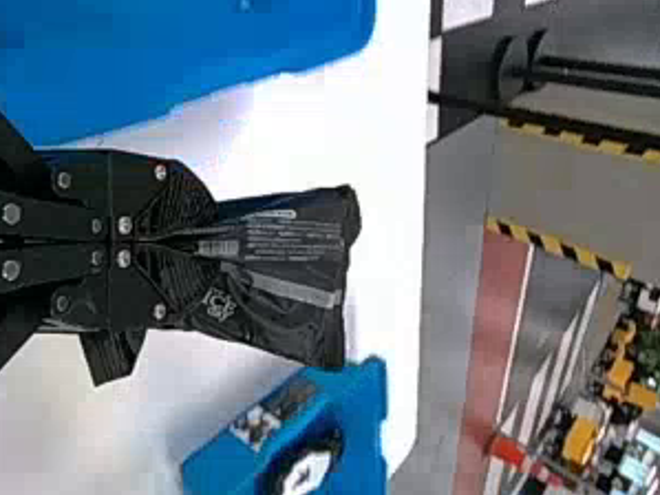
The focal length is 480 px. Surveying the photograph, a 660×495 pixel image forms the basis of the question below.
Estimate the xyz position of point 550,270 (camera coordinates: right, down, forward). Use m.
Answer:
(2.018, 0.212, 4.210)

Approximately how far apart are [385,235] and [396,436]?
416 mm

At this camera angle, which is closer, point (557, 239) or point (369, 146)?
point (369, 146)

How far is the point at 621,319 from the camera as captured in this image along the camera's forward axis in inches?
373.53

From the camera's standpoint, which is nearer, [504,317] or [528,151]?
[528,151]

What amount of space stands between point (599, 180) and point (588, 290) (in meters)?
4.362

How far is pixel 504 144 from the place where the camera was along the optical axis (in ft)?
7.964

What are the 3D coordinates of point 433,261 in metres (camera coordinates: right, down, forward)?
(0.540, 0.074, 2.443)

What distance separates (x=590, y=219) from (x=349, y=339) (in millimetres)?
2131

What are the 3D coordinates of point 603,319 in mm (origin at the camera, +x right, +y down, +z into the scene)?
(4807, 1264, 8005)

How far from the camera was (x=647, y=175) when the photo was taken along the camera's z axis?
1.999 meters

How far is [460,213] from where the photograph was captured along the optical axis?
2468 millimetres

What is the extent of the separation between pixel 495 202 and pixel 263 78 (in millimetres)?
2533

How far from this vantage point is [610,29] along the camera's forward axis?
3.281 meters

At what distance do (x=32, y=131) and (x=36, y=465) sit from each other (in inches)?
9.81

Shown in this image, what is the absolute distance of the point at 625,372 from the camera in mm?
8581

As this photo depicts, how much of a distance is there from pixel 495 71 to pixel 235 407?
220.4 centimetres

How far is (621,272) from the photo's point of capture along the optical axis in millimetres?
2276

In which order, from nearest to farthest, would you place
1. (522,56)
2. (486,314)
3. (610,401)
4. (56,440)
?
(56,440) → (522,56) → (486,314) → (610,401)

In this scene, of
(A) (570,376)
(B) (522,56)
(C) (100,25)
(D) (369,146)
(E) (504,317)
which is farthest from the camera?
(A) (570,376)

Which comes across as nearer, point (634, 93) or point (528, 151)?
point (634, 93)

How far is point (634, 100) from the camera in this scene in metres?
2.306

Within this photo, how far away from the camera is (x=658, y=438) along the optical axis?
28.117 feet
